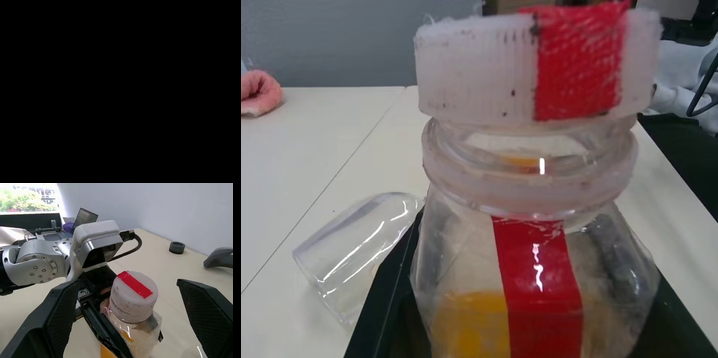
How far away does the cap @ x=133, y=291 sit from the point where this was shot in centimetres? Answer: I'd say 12.0 cm.
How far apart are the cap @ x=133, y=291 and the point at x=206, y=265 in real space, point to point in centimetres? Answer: Estimated: 51.5 cm.
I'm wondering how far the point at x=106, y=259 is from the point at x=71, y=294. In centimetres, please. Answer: Straight line: 10.5 cm.
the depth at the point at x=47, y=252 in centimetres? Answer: Maybe 21.1 cm.
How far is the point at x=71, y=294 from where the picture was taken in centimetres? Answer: I'd say 8.5 cm.
